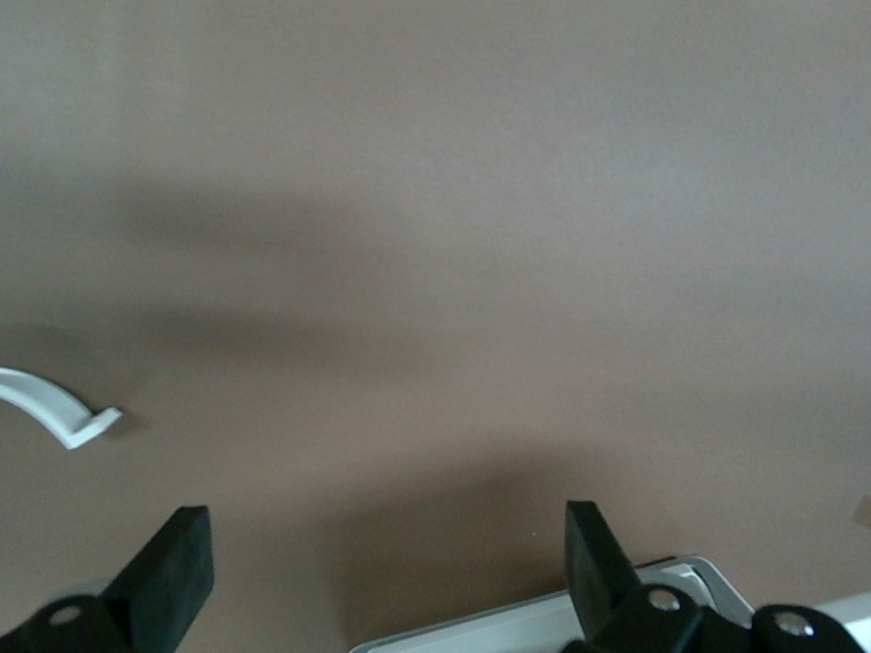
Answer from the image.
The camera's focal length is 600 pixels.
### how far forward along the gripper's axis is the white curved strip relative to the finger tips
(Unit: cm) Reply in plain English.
The along-axis distance from the fingertips to the white curved strip works out to 21.4 centimetres.

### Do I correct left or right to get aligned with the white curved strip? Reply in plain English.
Relative to the gripper, the white curved strip is on the left.

